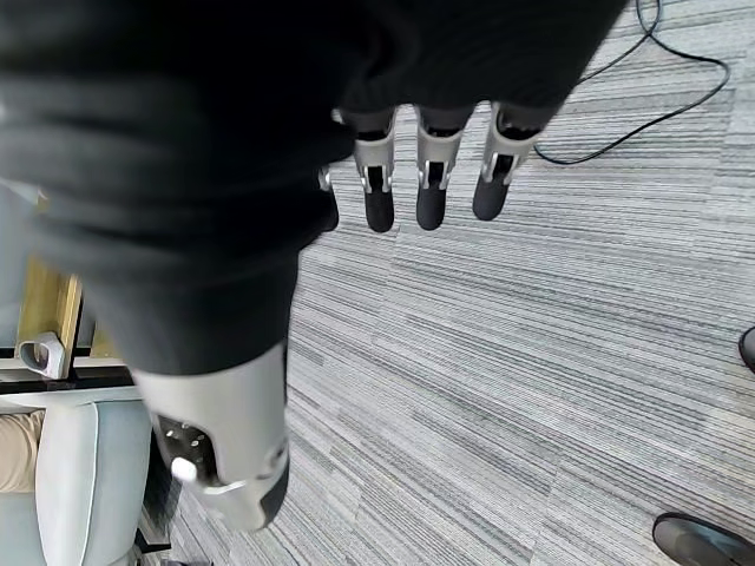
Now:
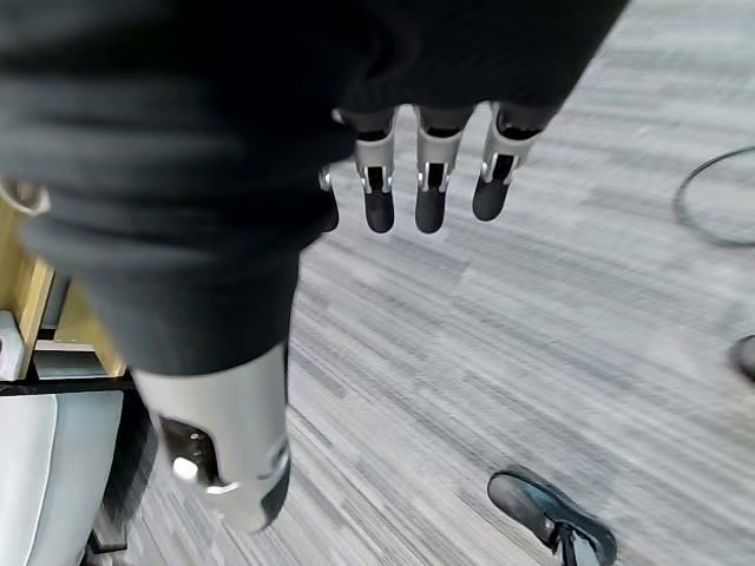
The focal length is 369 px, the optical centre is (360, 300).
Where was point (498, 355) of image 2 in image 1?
[427, 296]
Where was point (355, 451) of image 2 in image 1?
[336, 405]
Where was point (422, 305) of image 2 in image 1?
[370, 272]
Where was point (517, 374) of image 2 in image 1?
[442, 307]
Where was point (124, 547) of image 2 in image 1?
[168, 546]
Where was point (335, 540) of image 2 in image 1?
[330, 487]
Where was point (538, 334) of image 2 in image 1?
[452, 271]
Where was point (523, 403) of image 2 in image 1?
[449, 329]
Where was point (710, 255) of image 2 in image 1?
[560, 176]
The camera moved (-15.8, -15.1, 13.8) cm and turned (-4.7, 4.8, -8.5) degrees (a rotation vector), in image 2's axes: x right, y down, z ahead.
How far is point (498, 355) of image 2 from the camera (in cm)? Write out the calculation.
In image 1: (427, 296)
Lens distortion: small
With the camera's turn undone = (427, 296) rotated by (4.7, -4.8, 8.5) degrees = (398, 274)
Parallax in x = 398 − 498 = -100 px
Pixels from centre = 398 − 360 = 38 px
Depth = (focal length × move right − pixels from centre × move ahead) ÷ parallax = (369 × (-15.8) − 38 × 13.8) ÷ (-100) = (-5830.2 − 524.4) ÷ (-100) = -6354.6 ÷ (-100) = 63.5 cm
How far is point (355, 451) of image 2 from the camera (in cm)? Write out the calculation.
In image 1: (336, 405)
Lens distortion: small
With the camera's turn undone = (336, 405) rotated by (4.7, -4.8, 8.5) degrees = (293, 367)
Parallax in y = 367 − 451 = -84 px
Pixels from centre = 367 − 300 = 67 px
Depth = (focal length × move down − pixels from centre × move ahead) ÷ parallax = (369 × (-15.1) − 67 × 13.8) ÷ (-84) = (-5571.9 − 924.6) ÷ (-84) = -6496.5 ÷ (-84) = 77.3 cm
